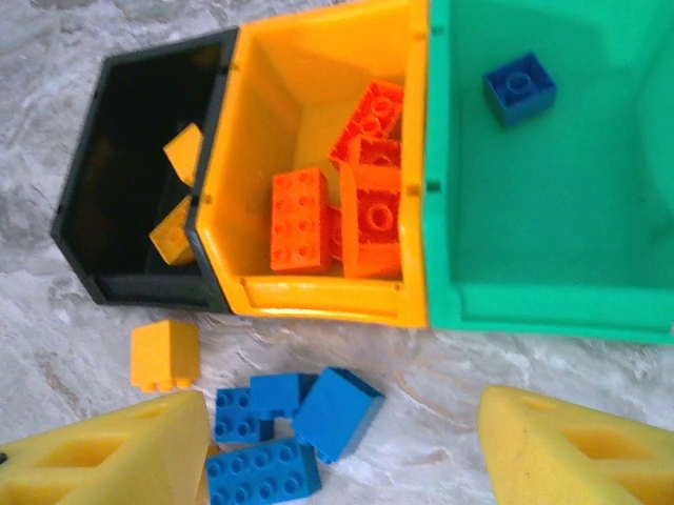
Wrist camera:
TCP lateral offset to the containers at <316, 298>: Left 1.3 centimetres
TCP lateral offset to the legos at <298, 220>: Left 2.5 centimetres
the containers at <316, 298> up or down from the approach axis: Down
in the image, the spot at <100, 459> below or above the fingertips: Below
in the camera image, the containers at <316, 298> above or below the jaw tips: Above
